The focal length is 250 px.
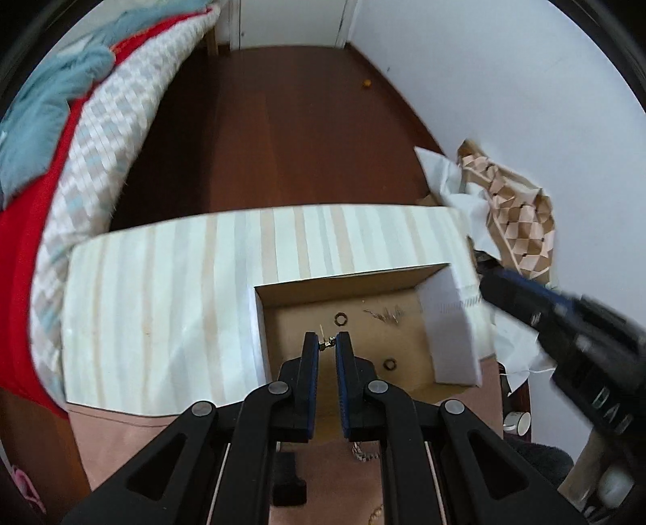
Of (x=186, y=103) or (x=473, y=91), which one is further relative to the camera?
(x=186, y=103)

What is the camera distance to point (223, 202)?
76.3 centimetres

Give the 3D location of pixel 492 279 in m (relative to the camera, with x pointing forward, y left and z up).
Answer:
(0.107, -0.086, -0.003)

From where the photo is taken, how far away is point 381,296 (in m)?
0.260

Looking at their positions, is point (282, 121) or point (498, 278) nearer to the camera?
point (498, 278)

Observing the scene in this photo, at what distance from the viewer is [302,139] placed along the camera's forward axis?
3.028 feet

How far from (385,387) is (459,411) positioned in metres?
0.027

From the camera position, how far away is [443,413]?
0.207ft

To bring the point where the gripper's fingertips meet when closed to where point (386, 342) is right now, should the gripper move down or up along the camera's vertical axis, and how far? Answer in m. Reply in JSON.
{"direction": "down", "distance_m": 0.036}

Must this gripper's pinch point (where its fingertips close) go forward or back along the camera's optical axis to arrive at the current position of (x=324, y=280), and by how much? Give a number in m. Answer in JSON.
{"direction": "forward", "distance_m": 0.055}

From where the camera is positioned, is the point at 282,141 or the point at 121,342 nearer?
the point at 121,342

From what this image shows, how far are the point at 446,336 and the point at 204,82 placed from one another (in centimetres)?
167.8

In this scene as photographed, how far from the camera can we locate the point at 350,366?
3.62 inches

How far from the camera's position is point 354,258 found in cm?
27.2

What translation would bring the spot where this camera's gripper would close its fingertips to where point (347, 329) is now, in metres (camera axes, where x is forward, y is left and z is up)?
(0.112, -0.023, -0.020)

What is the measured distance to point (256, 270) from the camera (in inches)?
9.74

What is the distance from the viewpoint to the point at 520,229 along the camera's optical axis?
55.5 cm

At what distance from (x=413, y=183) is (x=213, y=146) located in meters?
0.845

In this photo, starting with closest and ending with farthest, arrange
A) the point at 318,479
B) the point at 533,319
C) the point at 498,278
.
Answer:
the point at 533,319 < the point at 498,278 < the point at 318,479

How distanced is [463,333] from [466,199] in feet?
1.965

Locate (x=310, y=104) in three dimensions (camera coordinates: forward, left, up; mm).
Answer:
(1029, 70, 851)

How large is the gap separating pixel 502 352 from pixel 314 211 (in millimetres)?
650

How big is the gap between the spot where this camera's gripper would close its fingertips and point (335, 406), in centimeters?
12.6

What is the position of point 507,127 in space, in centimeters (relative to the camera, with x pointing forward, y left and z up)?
(56.6, -63.1, 50.8)

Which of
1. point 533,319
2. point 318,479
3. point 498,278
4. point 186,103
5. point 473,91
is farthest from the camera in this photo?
point 186,103

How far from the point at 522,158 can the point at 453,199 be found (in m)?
0.330

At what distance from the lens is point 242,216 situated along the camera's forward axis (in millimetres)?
265
